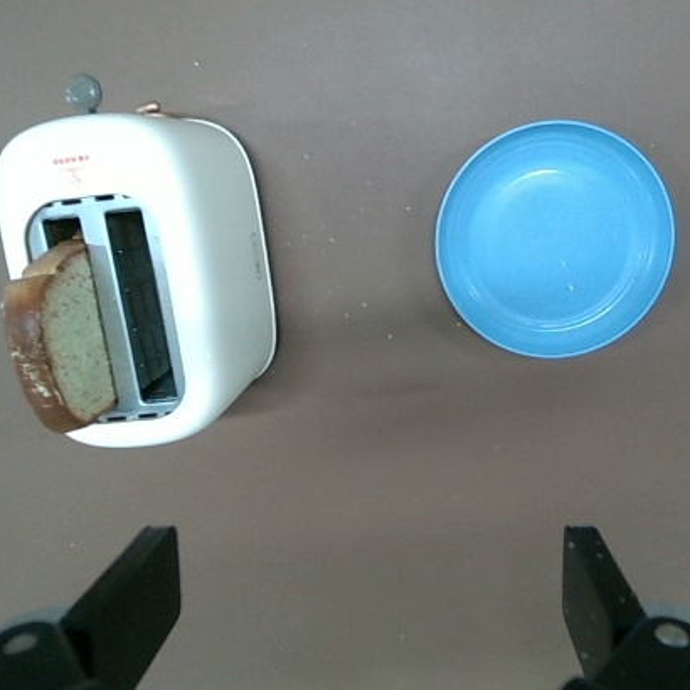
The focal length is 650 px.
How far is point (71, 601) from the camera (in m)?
0.651
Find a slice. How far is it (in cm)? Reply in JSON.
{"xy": [56, 335], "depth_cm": 37.3}
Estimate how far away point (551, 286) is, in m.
0.567
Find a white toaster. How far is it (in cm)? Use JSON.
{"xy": [157, 189], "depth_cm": 40.9}
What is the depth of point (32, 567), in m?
0.645
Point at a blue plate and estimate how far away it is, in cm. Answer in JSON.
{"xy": [556, 219], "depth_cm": 55.6}
